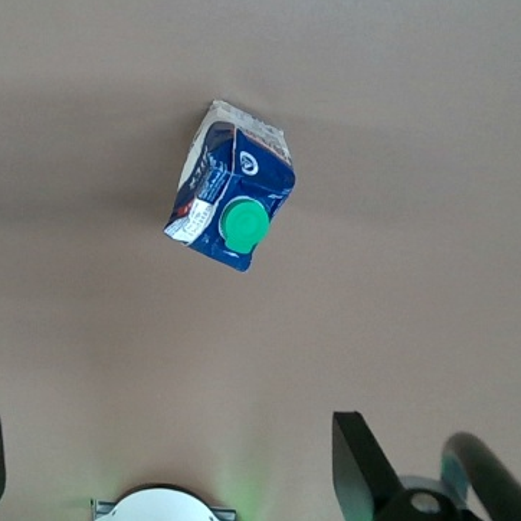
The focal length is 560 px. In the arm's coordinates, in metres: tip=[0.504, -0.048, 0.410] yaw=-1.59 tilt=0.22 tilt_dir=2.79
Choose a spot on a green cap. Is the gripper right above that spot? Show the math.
Green cap: at (245, 220)
Spot straight below the gripper: (208, 207)
Offset right in the picture ≈ 0.024 m
Offset up in the picture ≈ -0.011 m
Picture right, in the arm's axes = (cos(yaw), sin(yaw)) = (cos(-1.59), sin(-1.59)) = (-0.019, -1.000)
Picture up, in the arm's axes = (-sin(yaw), cos(yaw)) = (1.000, -0.019)
Move = offset right · picture right + offset up · picture up = 0.024 · (-0.019, -1.000) + (-0.011) · (1.000, -0.019) = (-0.011, -0.024) m
New position = tip + move = (0.504, -0.048) + (-0.011, -0.024) = (0.493, -0.072) m
Length of the move = √((-0.011)² + (-0.024)²) = 0.026 m
Lined up (within 0.02 m)? 0.026 ≥ 0.02, so no
